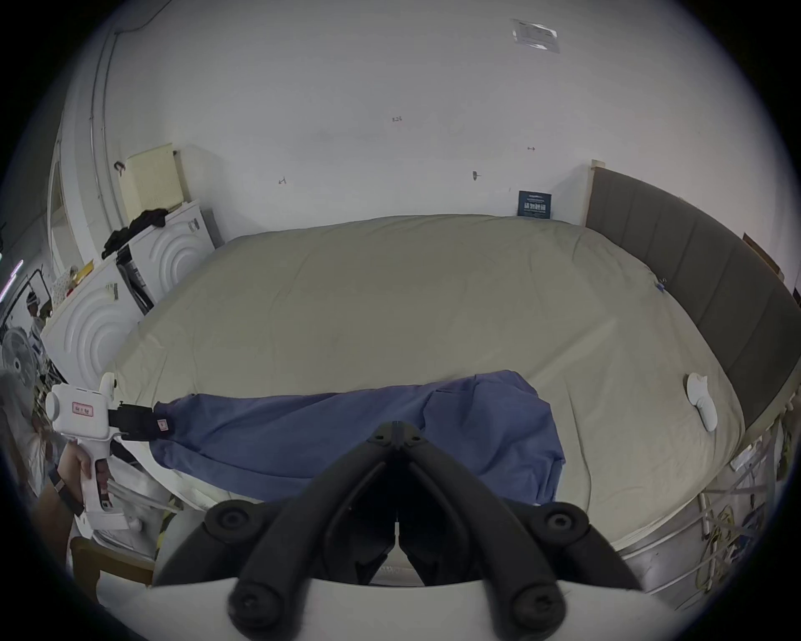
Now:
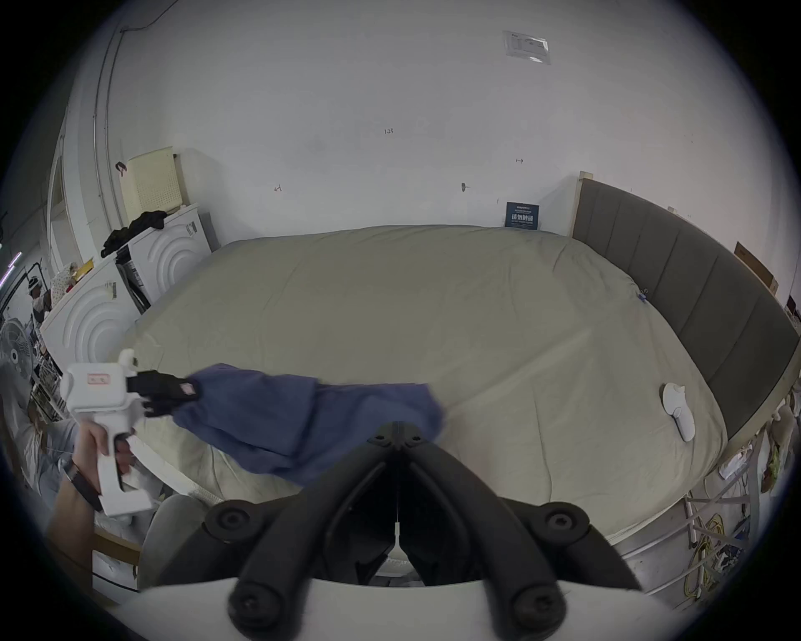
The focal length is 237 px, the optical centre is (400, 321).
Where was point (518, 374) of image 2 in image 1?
[550, 367]
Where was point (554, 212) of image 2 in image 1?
[567, 201]
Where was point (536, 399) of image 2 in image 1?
[570, 392]
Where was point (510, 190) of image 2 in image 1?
[522, 179]
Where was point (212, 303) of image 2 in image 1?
[217, 299]
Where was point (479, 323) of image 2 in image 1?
[505, 314]
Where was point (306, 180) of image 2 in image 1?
[311, 172]
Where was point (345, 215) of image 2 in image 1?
[353, 207]
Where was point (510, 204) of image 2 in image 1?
[522, 193]
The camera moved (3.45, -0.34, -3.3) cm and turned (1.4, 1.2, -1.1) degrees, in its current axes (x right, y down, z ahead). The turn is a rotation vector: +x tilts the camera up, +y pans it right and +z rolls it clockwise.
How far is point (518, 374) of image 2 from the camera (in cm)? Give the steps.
In image 1: (550, 367)
Lens distortion: too large to triangulate
Estimated depth ≈ 37.4 cm
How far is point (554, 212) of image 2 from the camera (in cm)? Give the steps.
In image 1: (567, 201)
Lens distortion: too large to triangulate
Estimated depth ≈ 97.9 cm
